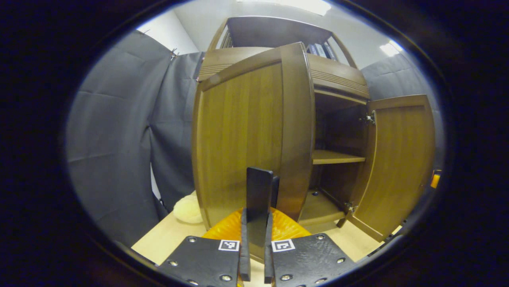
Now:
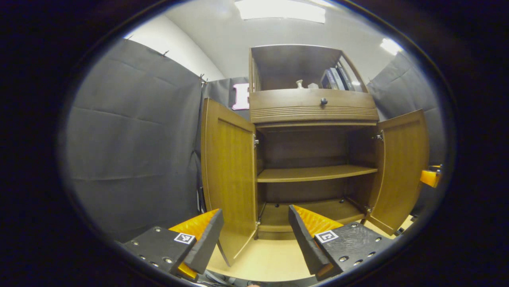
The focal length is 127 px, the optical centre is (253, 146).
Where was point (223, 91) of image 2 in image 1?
[191, 63]
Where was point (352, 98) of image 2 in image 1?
[341, 70]
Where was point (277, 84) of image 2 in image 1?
hidden
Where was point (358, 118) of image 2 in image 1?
[348, 92]
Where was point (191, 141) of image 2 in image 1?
[147, 116]
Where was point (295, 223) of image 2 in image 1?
on the gripper
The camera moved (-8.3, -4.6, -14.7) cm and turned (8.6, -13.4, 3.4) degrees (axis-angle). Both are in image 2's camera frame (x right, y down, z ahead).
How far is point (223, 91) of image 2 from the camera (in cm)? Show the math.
Same point in image 1: (191, 63)
Lens distortion: too large to triangulate
Depth by eye ≈ 125.4 cm
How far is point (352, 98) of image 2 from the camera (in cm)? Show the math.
Same point in image 1: (341, 70)
Lens distortion: too large to triangulate
Depth by eye ≈ 39.5 cm
